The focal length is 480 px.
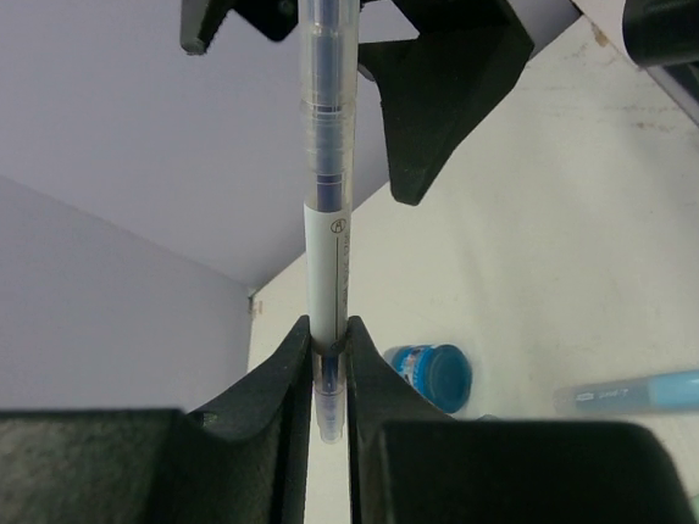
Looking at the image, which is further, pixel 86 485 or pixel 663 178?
pixel 663 178

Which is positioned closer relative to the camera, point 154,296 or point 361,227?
point 361,227

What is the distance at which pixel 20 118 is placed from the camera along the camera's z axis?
68.1 cm

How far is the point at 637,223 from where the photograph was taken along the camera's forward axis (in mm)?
399

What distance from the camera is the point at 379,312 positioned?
613 mm

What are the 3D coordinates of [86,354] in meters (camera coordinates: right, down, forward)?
(-0.385, 0.135, 0.689)

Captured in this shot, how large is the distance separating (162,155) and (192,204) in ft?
0.336

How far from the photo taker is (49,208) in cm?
77.4

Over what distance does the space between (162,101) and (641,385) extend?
0.659 metres

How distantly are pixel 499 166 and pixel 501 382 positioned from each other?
258 millimetres

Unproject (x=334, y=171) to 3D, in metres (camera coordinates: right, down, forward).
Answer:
(-0.003, -0.017, 0.091)

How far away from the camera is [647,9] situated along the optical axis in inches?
12.08

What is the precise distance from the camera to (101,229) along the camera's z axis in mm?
820

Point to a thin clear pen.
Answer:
(323, 218)

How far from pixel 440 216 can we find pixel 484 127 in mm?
128

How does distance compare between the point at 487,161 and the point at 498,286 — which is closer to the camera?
the point at 498,286

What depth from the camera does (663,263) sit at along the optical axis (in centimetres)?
36.9

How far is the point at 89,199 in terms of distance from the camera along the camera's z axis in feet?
2.609
